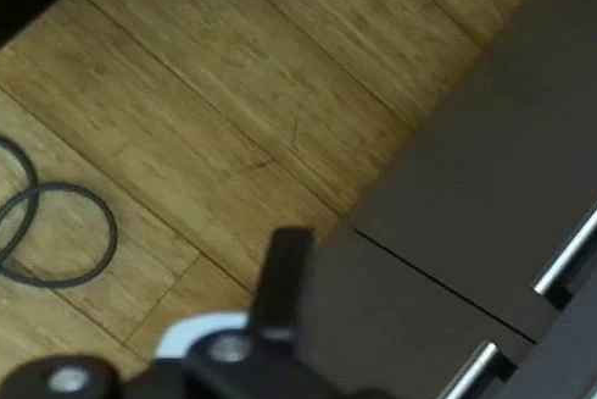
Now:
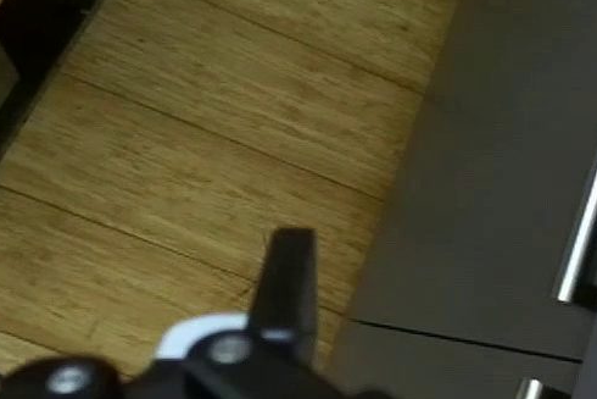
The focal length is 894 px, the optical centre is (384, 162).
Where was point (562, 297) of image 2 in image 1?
[537, 288]
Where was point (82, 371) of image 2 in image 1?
on the gripper
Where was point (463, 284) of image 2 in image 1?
[460, 238]
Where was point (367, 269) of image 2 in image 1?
[377, 185]
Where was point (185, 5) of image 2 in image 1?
out of view
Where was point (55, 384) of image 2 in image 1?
on the gripper
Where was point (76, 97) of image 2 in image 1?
out of view
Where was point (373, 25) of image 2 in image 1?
out of view
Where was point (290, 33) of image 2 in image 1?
out of view
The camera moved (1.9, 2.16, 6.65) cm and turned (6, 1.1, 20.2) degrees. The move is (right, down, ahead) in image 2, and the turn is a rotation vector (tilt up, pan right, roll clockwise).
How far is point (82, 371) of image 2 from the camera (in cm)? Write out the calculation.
Match in image 1: it moves with the camera, so can't triangulate
Depth by eye ≈ 10.7 cm
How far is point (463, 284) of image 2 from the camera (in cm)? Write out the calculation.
Match in image 1: (460, 238)
Lens distortion: small
With the camera's turn undone = (460, 238) rotated by (-6, -1.1, -20.2) degrees = (482, 303)
Disparity in x = 482 − 463 = 19 px
Pixels from centre = 482 − 384 = 98 px
Depth = (focal length × move right − pixels from centre × move ahead) ÷ disparity = (894 × 1.9 − 98 × 6.65) ÷ 19 = (1698.6 − 651.7) ÷ 19 = 1046.9 ÷ 19 = 55.1 cm
